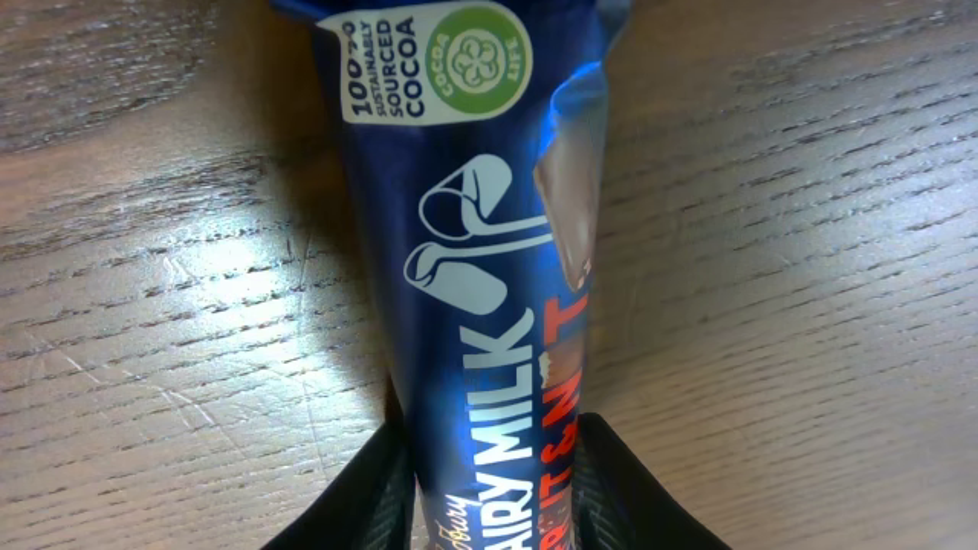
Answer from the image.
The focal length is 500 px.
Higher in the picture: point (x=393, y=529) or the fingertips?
the fingertips
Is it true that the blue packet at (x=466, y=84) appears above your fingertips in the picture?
yes
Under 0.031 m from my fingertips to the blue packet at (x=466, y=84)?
no
